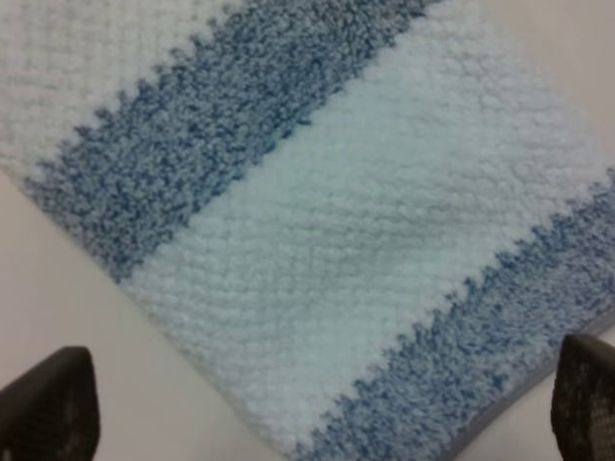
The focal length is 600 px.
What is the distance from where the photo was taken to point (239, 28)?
0.21 metres

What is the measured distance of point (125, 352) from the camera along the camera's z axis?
241 millimetres

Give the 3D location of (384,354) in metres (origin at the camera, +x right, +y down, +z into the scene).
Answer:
(0.030, 0.048, 0.232)

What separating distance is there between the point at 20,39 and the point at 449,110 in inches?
5.98

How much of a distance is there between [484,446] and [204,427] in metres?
0.12

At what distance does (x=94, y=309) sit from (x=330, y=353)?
94mm

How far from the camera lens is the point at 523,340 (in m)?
0.24

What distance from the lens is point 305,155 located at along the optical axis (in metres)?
0.22

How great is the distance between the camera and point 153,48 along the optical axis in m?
0.21

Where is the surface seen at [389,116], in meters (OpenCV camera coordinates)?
(0.030, -0.042, 0.221)

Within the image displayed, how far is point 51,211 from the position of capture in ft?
0.72

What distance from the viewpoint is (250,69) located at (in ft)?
0.71

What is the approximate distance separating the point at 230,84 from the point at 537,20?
0.13 metres

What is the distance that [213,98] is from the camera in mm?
215

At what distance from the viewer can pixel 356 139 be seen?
220mm

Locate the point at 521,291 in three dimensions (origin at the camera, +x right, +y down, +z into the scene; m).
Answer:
(0.083, 0.024, 0.236)

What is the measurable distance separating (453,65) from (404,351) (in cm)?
10.9
